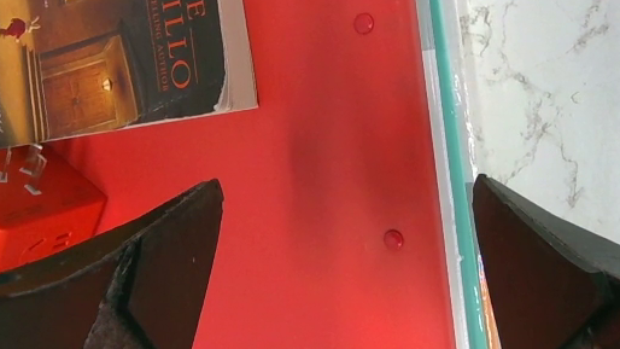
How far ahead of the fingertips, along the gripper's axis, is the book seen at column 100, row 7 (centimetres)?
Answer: 11 cm
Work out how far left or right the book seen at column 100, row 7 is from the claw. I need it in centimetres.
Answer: 12 cm to the left
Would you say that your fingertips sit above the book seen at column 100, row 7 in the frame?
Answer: no
